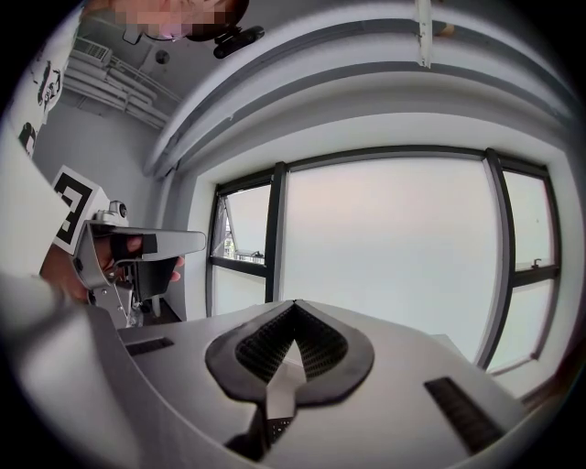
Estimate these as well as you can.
How far back from point (368, 224) is point (226, 284) along the optical axis? Use a full sentence.
=> How much farther point (226, 284) is than point (368, 224) from the camera: 0.50 m.
How far away from the viewer does point (270, 227) sit? Use a full sentence.
=> The estimated depth of point (270, 227) from the camera is 1.03 m.
Which one's nearer, point (272, 242) or point (209, 307)? Use a full sentence.
=> In this photo, of point (272, 242) and point (209, 307), the one closer to the camera is point (272, 242).
Depth reading at point (166, 224)? Tell me briefly.
=> Looking through the camera, point (166, 224) is about 1.47 m away.
What's the 3D distance point (209, 307) to point (270, 227)? Use a full sentence.
=> Taking depth into account, point (209, 307) and point (270, 227) are 1.23 m apart.
